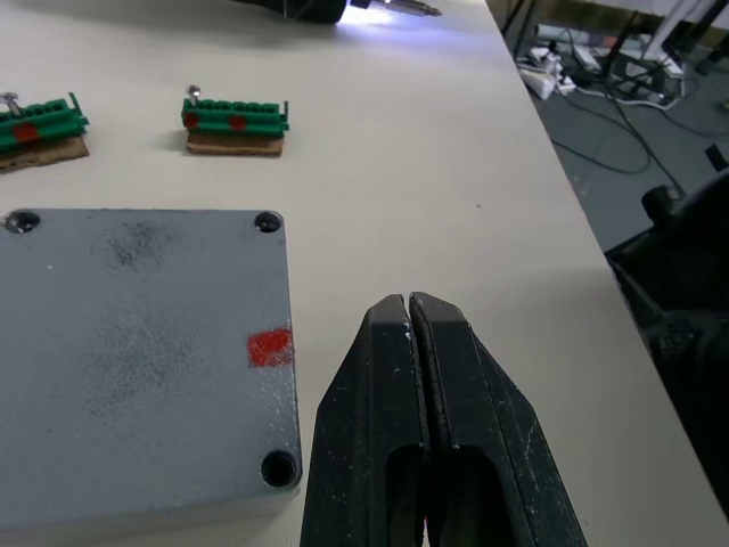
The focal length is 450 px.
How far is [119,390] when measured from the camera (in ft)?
0.315

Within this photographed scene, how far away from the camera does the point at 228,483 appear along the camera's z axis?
9.0cm

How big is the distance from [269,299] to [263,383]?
23mm

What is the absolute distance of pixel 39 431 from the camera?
0.088 m

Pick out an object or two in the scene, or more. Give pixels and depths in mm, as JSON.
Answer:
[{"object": "flat grey lid", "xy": [137, 342], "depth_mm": 102}]

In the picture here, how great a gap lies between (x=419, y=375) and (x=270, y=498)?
0.049 m

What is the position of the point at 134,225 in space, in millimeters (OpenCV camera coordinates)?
(-61, -13, 119)

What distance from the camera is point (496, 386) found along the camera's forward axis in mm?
67

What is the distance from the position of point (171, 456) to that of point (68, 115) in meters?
0.163

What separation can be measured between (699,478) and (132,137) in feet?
0.938

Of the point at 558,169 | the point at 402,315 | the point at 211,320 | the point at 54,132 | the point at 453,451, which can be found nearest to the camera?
the point at 453,451

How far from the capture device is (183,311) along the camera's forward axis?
0.109 m

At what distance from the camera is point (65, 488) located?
8.4cm

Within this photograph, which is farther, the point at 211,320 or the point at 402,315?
the point at 211,320

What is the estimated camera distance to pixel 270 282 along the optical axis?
0.121 m

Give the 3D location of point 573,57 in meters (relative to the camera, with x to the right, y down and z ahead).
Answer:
(0.702, -0.723, 1.497)

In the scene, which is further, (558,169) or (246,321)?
(558,169)

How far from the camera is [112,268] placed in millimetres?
111
